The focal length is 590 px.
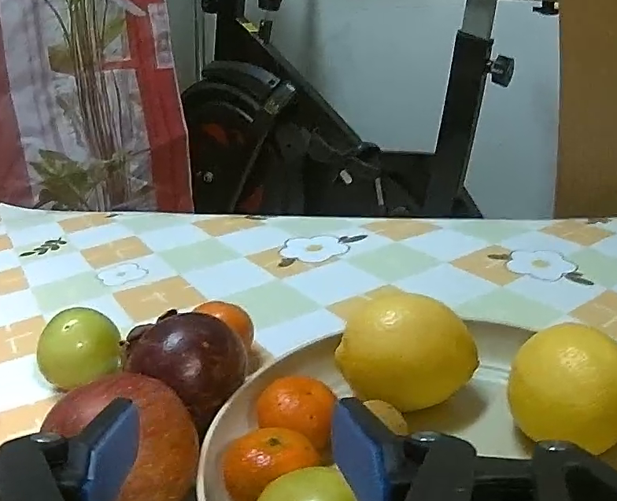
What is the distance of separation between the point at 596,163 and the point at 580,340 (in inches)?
17.13

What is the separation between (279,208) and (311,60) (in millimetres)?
442

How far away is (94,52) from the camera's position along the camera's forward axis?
1084mm

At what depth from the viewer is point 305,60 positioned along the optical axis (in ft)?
4.942

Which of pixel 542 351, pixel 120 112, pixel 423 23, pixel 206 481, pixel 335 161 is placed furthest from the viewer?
pixel 423 23

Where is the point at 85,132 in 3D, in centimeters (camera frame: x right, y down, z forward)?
(-44.3, -24.1, 110.6)

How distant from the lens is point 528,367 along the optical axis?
235 millimetres

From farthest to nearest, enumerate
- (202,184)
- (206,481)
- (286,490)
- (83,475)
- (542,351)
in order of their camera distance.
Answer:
(202,184), (542,351), (206,481), (286,490), (83,475)

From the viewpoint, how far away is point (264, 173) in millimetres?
1327

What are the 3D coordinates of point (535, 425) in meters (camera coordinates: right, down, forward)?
(0.096, 0.071, 0.225)

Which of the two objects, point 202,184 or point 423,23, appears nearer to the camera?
point 423,23

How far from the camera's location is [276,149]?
1.274 meters

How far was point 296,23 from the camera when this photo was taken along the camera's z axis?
1486 millimetres

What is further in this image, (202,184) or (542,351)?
(202,184)

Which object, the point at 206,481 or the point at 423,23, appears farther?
the point at 423,23

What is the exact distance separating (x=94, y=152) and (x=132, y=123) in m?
0.109

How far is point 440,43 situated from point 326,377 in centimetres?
114.1

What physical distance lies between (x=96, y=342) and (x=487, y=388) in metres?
0.206

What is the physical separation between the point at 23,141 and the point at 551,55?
1077 millimetres

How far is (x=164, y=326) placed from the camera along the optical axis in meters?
0.265

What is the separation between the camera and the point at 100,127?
44.54 inches

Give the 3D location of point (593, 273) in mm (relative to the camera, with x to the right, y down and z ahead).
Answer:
(214, 16, 402)

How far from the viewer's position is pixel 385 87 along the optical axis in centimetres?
138.5
